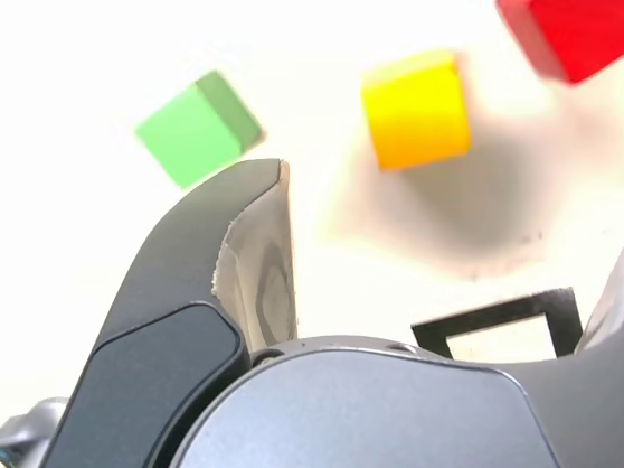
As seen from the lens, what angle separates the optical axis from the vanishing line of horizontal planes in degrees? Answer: about 60°
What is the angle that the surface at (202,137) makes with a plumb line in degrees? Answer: about 88°
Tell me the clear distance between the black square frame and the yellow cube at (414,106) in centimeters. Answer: about 12.4 cm
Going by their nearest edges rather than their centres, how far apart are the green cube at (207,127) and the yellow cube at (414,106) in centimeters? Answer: about 5.6 cm
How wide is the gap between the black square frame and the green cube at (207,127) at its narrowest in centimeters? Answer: about 16.0 cm
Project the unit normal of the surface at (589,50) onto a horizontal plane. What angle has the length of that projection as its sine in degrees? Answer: about 1°
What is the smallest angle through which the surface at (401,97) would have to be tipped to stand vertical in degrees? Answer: about 89°
